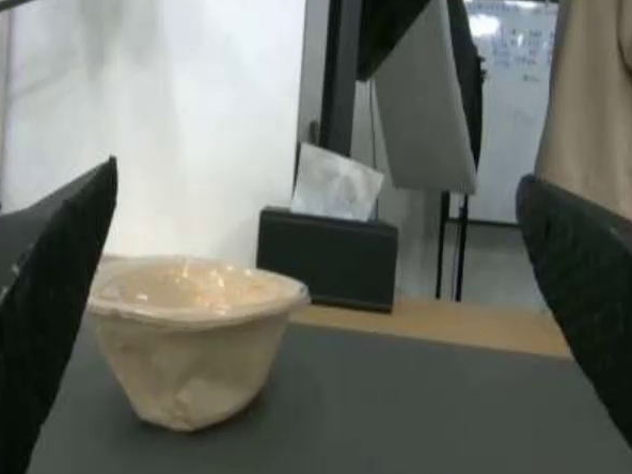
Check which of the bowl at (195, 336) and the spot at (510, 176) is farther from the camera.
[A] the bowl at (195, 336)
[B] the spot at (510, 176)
[B] the spot at (510, 176)

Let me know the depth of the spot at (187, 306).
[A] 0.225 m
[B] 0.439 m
[B] 0.439 m

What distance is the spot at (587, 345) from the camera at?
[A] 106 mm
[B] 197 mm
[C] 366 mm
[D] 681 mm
[A] 106 mm

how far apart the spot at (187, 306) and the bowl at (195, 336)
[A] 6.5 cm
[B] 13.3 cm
[B] 13.3 cm

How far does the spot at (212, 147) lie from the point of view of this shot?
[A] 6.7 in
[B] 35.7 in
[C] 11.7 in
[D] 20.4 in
[B] 35.7 in

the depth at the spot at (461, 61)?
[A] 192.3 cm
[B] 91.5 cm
[A] 192.3 cm

